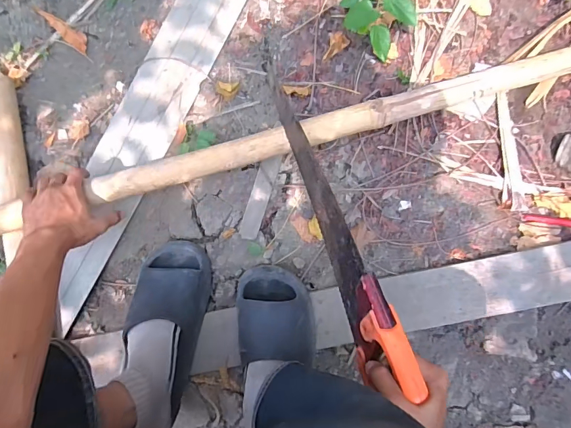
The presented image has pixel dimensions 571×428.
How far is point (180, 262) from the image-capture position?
2.208ft

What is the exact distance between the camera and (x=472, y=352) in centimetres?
65.6

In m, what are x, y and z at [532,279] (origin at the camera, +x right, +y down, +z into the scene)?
(0.403, 0.108, 0.645)

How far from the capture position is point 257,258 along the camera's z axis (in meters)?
0.69

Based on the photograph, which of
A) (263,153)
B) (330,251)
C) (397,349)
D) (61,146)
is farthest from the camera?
(61,146)

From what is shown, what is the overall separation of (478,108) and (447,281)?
30.9 centimetres

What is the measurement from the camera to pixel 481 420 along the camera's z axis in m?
0.65

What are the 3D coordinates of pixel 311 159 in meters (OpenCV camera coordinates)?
(0.037, -0.075, 0.550)

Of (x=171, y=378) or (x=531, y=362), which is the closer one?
(x=171, y=378)

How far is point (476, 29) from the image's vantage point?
0.71m

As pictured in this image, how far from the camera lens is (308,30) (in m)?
0.71

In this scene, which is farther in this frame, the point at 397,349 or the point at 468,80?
the point at 468,80

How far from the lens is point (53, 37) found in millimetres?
700

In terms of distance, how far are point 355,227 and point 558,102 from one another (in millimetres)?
424

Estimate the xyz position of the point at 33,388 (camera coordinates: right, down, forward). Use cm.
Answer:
(-21.6, 15.0, 33.9)

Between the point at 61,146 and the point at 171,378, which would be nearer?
the point at 171,378

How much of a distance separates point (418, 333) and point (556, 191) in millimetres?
333

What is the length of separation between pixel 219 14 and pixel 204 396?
662mm

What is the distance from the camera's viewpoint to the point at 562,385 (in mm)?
647

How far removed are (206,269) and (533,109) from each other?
0.64 meters

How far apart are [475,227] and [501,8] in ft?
1.31

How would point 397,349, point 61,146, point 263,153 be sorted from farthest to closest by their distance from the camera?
1. point 61,146
2. point 263,153
3. point 397,349

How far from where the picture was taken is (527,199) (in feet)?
2.19
